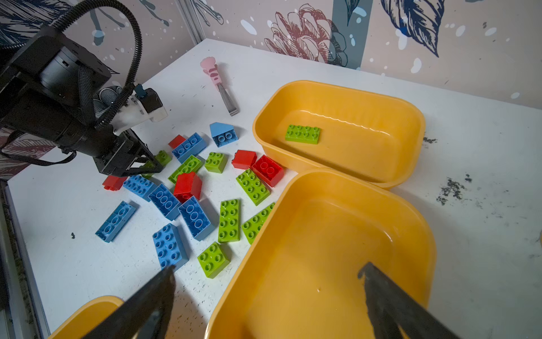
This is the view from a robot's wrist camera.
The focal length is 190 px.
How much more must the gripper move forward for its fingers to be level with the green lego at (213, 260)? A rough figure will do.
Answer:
12 cm from the fingertips.
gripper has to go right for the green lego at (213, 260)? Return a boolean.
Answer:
False
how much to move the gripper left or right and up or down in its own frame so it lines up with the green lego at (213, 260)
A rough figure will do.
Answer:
It's 8 cm left and 14 cm down in the gripper's frame.
